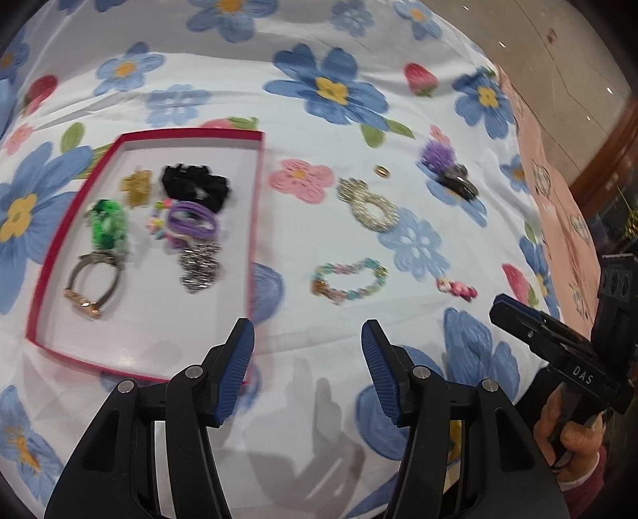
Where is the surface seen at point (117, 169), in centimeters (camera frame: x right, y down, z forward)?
(-24.7, -12.0, 23.1)

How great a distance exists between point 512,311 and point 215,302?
232mm

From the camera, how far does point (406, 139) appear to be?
0.427m

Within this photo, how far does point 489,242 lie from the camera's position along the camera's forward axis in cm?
34.7

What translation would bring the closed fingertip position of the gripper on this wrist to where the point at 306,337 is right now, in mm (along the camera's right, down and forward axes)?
(-1, 24, 57)

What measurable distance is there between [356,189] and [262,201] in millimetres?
124

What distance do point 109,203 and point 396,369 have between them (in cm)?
26.3

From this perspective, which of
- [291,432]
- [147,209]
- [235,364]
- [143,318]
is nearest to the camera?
[235,364]

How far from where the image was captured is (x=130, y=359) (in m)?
0.144

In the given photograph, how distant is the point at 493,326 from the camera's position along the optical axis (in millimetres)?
244

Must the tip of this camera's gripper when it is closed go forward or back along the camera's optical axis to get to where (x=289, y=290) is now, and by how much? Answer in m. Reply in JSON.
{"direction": "forward", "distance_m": 0.078}

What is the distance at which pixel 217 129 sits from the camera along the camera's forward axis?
270 millimetres

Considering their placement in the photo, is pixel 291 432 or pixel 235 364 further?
pixel 291 432

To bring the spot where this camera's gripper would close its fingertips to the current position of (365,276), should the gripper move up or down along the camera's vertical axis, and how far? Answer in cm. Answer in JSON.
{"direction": "up", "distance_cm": 2.2}

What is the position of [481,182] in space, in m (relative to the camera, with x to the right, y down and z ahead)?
(0.476, -0.220, 0.526)

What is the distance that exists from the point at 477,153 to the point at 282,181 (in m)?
0.620

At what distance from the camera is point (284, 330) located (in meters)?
0.187

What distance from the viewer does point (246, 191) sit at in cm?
25.8

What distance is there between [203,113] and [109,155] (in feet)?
0.532

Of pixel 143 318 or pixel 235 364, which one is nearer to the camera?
pixel 235 364

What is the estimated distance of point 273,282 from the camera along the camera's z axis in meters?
0.209

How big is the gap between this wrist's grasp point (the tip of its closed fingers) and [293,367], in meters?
0.062

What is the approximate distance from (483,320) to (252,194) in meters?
0.316

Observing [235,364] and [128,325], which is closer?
[235,364]

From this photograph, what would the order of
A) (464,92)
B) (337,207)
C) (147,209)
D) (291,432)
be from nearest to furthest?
(291,432) < (147,209) < (337,207) < (464,92)

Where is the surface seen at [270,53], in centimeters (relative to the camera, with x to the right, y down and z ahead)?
(-7.6, -42.5, 36.2)

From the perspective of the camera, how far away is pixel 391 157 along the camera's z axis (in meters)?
0.377
